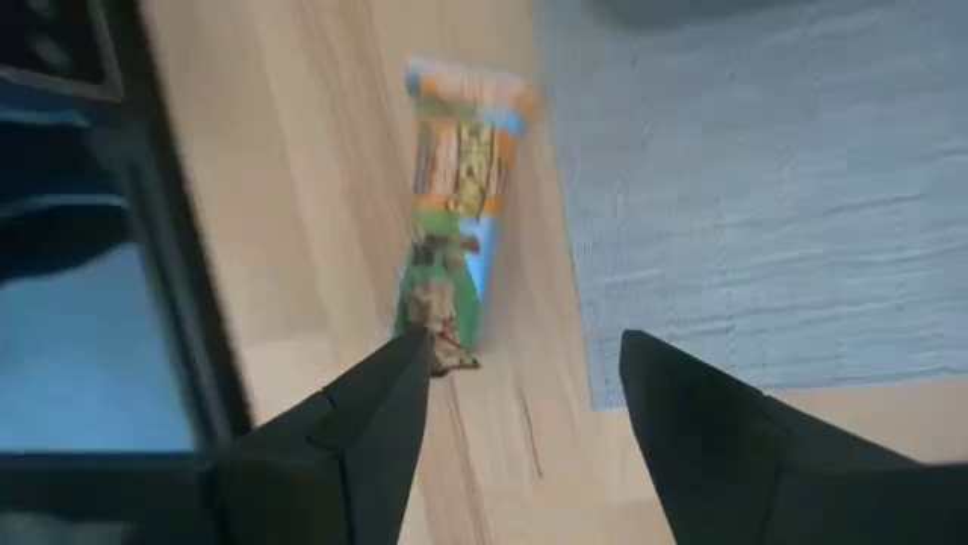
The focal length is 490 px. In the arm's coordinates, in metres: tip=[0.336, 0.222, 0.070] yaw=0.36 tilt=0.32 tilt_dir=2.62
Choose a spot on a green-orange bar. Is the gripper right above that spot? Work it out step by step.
Green-orange bar: pixel (452, 197)
Where the gripper would land: (552, 301)
Error right in the picture ≈ -0.035 m
Error up in the picture ≈ 0.038 m
Picture right, in the arm's axes = (cos(yaw), sin(yaw)) = (cos(0.36), sin(0.36)) = (0.936, 0.352)
Picture up, in the arm's axes = (-sin(yaw), cos(yaw)) = (-0.352, 0.936)
Move = error right · picture right + error up · picture up = -0.035 · (0.936, 0.352) + 0.038 · (-0.352, 0.936) = (-0.046, 0.023) m
Goal = tip + move = (0.336, 0.222) + (-0.046, 0.023) = (0.290, 0.245) m
Length of the move = √((-0.046)² + 0.023²) = 0.051 m
Lined up (within 0.02 m)? 0.051 ≥ 0.02, so no
